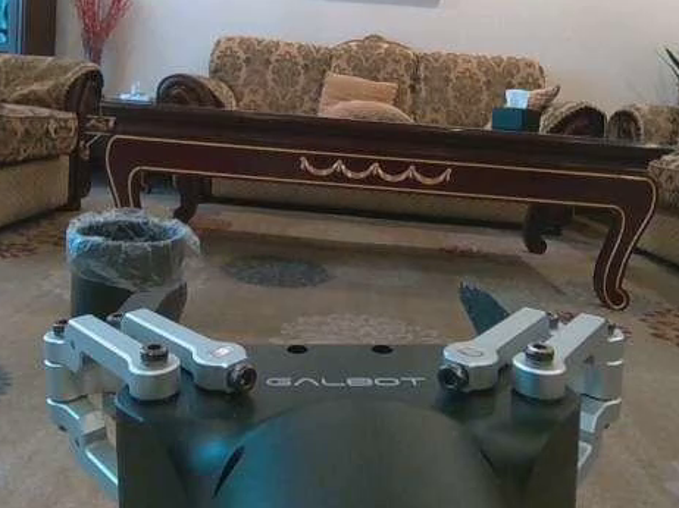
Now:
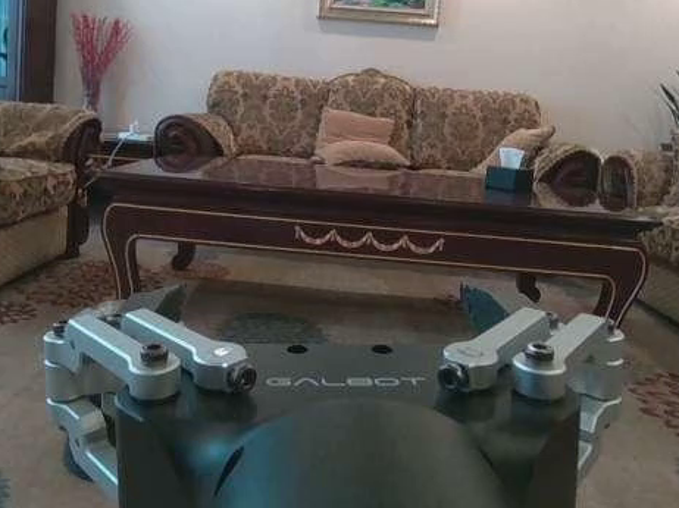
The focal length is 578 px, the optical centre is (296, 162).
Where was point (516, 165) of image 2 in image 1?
[523, 105]
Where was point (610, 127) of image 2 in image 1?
[614, 93]
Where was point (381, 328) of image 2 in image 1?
[387, 268]
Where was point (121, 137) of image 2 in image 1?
[122, 98]
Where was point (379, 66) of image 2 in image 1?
[382, 33]
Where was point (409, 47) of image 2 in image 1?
[412, 14]
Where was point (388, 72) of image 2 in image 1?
[391, 38]
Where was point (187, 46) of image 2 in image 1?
[189, 13]
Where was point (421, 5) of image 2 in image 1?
out of view
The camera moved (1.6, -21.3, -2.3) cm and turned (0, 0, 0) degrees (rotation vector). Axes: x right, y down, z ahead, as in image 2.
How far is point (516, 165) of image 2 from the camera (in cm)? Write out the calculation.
In image 1: (523, 105)
Lens distortion: small
Without the rotation = (523, 105) rotated by (0, 0, 0) degrees = (523, 105)
Parallax in y = 105 - 165 = -60 px
Pixels from centre = 105 - 162 = -57 px
Depth = (focal length * move down - pixels from centre * move ahead) / parallax = (578 * (-21.3) - (-57) * (-2.3)) / (-60) = (-12311.4 - 131.1) / (-60) = -12442.5 / (-60) = 207.4 cm
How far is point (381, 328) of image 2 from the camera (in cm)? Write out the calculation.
In image 1: (387, 268)
Lens distortion: small
Without the rotation = (387, 268) rotated by (0, 0, 0) degrees = (387, 268)
Parallax in y = 268 - 328 = -60 px
Pixels from centre = 268 - 162 = 106 px
Depth = (focal length * move down - pixels from centre * move ahead) / parallax = (578 * (-21.3) - 106 * (-2.3)) / (-60) = (-12311.4 - (-243.8)) / (-60) = -12067.6 / (-60) = 201.1 cm
